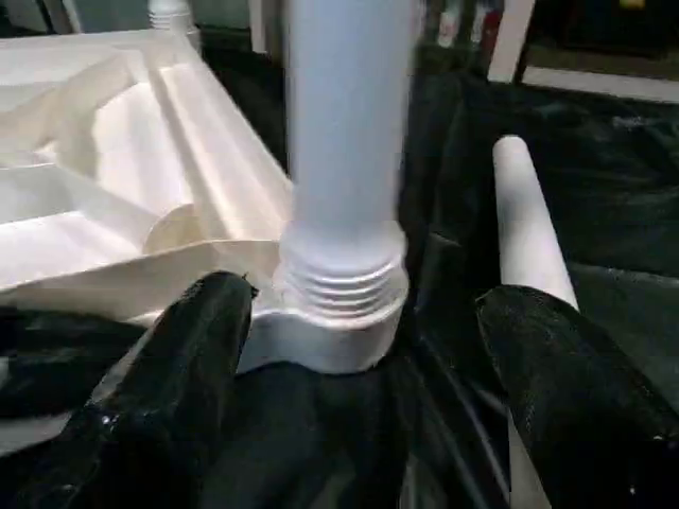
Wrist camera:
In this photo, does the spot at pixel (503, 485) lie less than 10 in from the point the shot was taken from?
yes
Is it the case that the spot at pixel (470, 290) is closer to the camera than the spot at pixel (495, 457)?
no
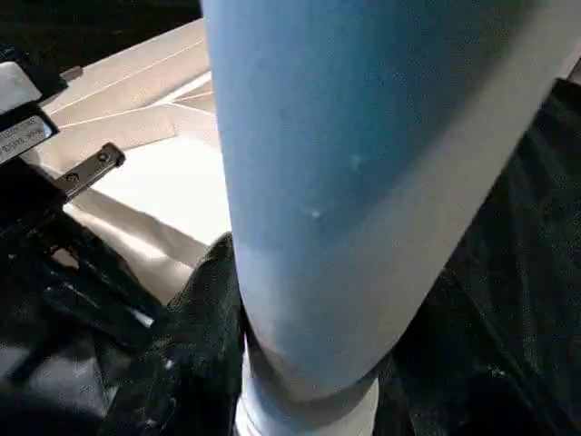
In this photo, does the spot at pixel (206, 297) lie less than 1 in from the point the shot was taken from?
no
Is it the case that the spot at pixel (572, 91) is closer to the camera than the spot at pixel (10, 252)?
no
